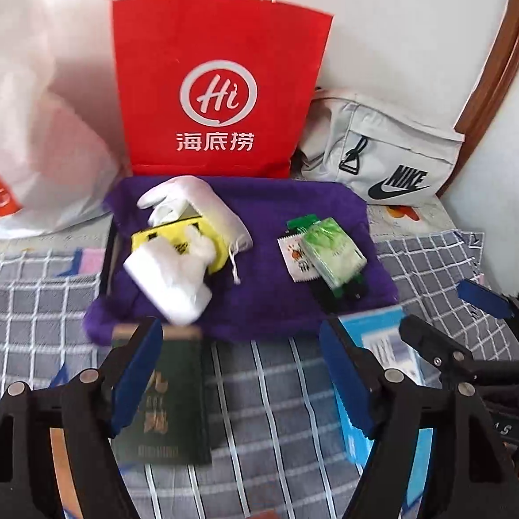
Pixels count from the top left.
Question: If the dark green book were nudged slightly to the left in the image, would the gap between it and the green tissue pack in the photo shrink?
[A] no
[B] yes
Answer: A

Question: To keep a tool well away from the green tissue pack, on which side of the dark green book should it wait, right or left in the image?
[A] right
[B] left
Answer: B

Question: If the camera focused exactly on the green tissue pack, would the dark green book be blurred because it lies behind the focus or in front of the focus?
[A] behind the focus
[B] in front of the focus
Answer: B

